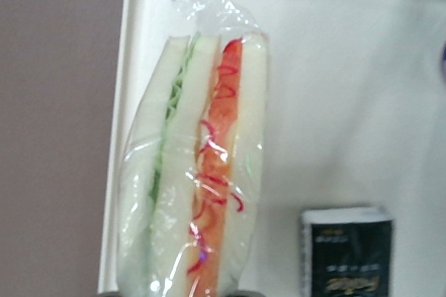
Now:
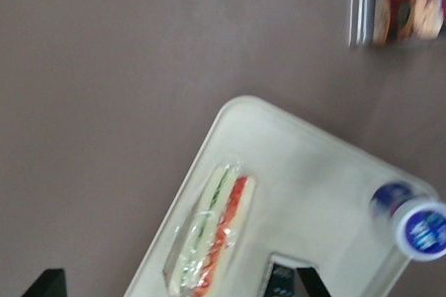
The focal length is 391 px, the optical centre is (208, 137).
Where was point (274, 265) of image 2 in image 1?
[313, 228]
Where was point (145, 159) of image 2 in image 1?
[36, 124]
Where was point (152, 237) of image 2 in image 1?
[100, 249]
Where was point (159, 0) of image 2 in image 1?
out of view
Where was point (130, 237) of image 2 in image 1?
[67, 261]
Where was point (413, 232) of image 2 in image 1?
out of view
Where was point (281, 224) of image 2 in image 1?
[302, 156]
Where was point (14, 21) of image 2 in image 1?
out of view
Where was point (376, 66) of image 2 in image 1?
out of view
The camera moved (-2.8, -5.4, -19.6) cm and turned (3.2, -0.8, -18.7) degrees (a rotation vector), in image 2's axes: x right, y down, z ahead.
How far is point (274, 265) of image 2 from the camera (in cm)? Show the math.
In image 1: (313, 228)
Lens distortion: small
With the camera's turn undone = (313, 228) rotated by (-3.2, 0.8, 18.7) degrees = (282, 282)
Parallax in y = 282 - 265 = 17 px
Pixels from centre = 282 - 137 = 145 px
Depth = (focal length * move down - pixels from centre * move ahead) / parallax = (391 * (-5.4) - 145 * (-19.6)) / 17 = (-2111.4 - (-2842)) / 17 = 730.6 / 17 = 43.0 cm
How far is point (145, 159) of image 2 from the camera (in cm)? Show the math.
In image 1: (36, 124)
Lens distortion: small
With the camera's turn undone = (36, 124) rotated by (-3.2, 0.8, 18.7) degrees = (53, 92)
Parallax in x = 53 - 145 = -92 px
Pixels from centre = 53 - 208 = -155 px
Depth = (focal length * move right - pixels from centre * move ahead) / parallax = (391 * (-2.8) - (-155) * (-19.6)) / (-92) = (-1094.8 - 3038) / (-92) = -4132.8 / (-92) = 44.9 cm
